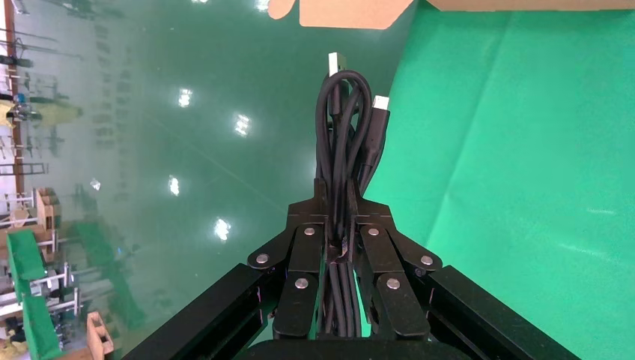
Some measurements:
range to pixel column 345, row 274 - 16 cm
pixel column 521, row 260 range from camera - 34 cm
pixel column 285, row 190/pixel column 535, row 140 farther from lens - Pixel column 285, row 190
